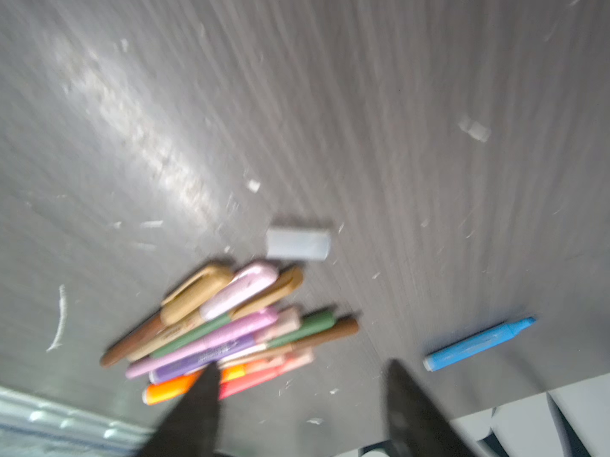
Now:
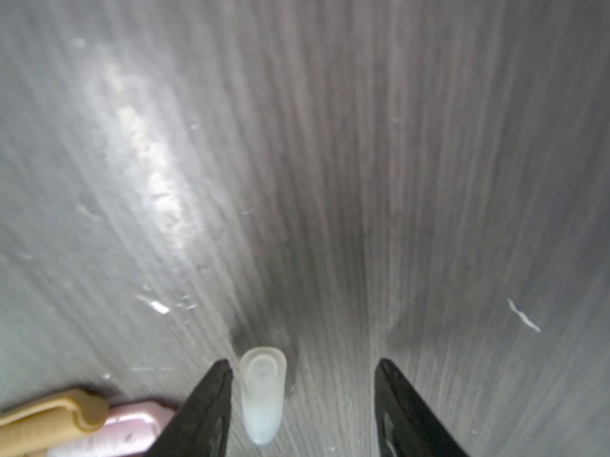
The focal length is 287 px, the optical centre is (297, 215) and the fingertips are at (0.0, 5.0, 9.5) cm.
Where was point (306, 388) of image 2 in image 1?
[349, 227]
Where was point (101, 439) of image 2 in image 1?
[232, 291]
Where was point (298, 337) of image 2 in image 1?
[338, 185]
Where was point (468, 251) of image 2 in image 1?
[425, 95]
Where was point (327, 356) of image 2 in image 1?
[357, 197]
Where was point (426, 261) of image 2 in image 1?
[403, 108]
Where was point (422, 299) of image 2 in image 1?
[406, 137]
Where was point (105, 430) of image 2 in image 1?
[233, 285]
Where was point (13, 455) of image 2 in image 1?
[184, 315]
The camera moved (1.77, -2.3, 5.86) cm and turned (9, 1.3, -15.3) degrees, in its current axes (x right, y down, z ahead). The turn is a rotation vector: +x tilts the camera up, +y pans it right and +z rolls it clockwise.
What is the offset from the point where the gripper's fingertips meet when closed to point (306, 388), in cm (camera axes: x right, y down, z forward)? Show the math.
In image 1: (349, 227)
Lens distortion: small, but non-square pixels can throw off triangulation
Estimated depth ≈ 11.3 cm
Right of the camera ≈ 0.4 cm
Down from the camera ≈ 6.4 cm
Offset = (right, down, depth) − fingertips = (0.4, 6.4, 11.3) − (0.0, 5.0, 9.5) = (0.4, 1.4, 1.8) cm
Would the fingertips close on that exact spot? no
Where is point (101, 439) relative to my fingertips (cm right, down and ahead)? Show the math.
In image 1: (232, 291)
Lens distortion: small
Without the rotation = (232, 291) rotated by (-9, -1.3, 15.3) degrees = (197, 319)
Shift in y = 319 − 439 = -120 px
Pixels from centre = 319 − 215 = 104 px
Depth = (focal length × move down − pixels from centre × move ahead) / shift = (287 × (-2.3) − 104 × 5.86) / (-120) = (-660.1 − 609.44) / (-120) = -1269.54 / (-120) = 10.6 cm
Right of the camera ≈ -7.3 cm
Down from the camera ≈ 7.8 cm
Offset = (right, down, depth) − fingertips = (-7.3, 7.8, 10.6) − (0.0, 5.0, 9.5) = (-7.3, 2.8, 1.1) cm
Would the fingertips close on that exact spot? no
